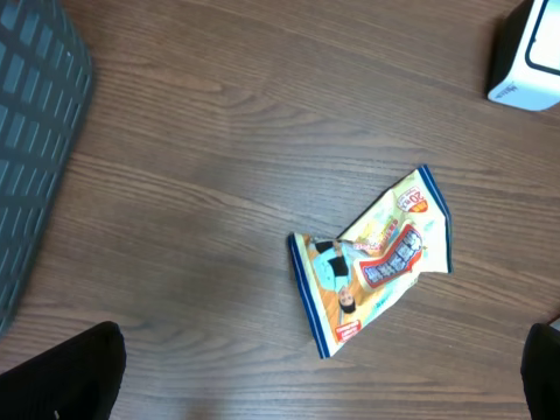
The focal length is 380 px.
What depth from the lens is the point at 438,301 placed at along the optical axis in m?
0.464

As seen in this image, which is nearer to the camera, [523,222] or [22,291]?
[22,291]

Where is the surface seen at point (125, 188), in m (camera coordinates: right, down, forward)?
(-0.172, -0.024, 0.443)

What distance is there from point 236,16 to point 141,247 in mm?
292

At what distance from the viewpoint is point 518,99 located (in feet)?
1.505

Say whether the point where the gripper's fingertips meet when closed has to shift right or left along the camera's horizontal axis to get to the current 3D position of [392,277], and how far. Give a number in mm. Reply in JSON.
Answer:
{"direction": "right", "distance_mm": 112}

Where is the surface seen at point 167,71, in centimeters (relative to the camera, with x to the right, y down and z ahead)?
(-12.9, -15.9, 45.1)

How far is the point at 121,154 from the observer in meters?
0.444

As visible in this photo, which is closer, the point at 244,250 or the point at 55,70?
the point at 55,70

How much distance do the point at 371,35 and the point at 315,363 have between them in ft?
1.351

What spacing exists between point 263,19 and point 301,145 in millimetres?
159

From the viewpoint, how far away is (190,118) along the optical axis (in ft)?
1.479

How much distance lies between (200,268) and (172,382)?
0.427 ft

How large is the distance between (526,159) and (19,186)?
0.574 meters

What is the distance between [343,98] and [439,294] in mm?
275

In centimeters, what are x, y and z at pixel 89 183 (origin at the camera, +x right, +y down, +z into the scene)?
(-21.0, -2.9, 44.0)

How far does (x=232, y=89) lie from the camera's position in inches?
17.92

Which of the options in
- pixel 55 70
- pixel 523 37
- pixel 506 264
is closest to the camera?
pixel 55 70

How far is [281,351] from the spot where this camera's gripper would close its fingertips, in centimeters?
37.8

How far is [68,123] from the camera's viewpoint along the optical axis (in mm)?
402

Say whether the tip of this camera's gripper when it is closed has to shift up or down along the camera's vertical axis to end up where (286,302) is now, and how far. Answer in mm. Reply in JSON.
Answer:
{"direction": "down", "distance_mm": 76}

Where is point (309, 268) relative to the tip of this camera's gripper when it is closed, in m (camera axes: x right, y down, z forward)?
(0.024, 0.030, 0.314)

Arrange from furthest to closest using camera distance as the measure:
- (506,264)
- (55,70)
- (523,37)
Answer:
(506,264), (523,37), (55,70)

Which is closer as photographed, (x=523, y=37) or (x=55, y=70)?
(x=55, y=70)

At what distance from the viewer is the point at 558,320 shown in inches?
18.55

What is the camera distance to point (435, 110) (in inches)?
18.60

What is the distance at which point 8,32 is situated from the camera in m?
0.270
